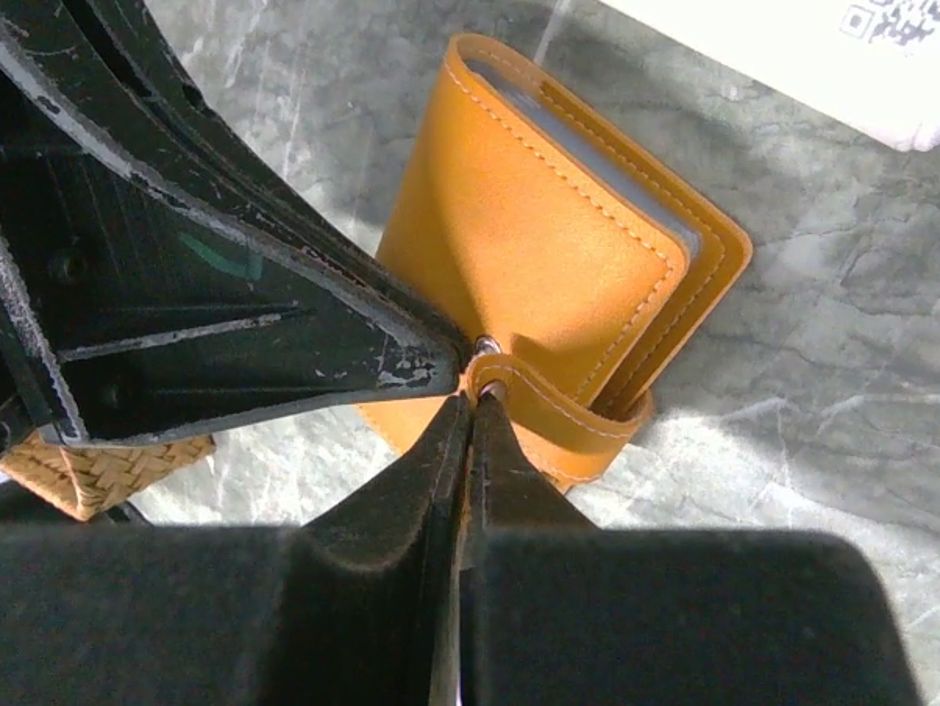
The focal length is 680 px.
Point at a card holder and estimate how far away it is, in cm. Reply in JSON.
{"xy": [559, 244], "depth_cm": 13.1}
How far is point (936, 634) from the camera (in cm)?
13.0
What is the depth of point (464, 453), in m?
0.110
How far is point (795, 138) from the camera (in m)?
0.119
